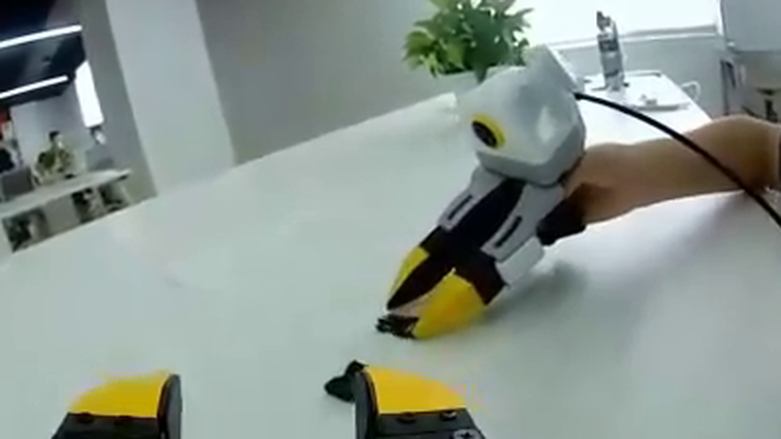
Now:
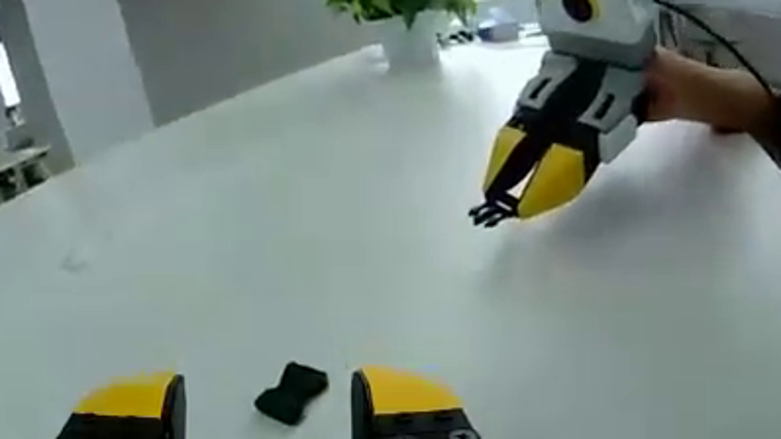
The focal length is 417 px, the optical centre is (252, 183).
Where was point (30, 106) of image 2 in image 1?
[113, 128]
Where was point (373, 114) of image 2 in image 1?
[441, 168]
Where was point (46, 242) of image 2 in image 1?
[143, 260]
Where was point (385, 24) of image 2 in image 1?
[458, 78]
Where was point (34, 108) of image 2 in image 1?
[117, 131]
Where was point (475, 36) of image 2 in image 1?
hidden
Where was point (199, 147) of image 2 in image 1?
[283, 187]
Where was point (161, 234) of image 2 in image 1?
[253, 262]
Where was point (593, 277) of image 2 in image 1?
[592, 317]
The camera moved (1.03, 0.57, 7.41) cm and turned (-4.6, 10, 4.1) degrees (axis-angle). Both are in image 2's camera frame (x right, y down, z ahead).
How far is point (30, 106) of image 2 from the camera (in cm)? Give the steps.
Match in image 1: (113, 128)
Lens distortion: too large to triangulate
Estimated depth ≈ 274.5 cm
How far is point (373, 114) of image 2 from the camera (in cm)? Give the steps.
Match in image 1: (441, 168)
Lens distortion: too large to triangulate
Estimated depth ≈ 57.8 cm
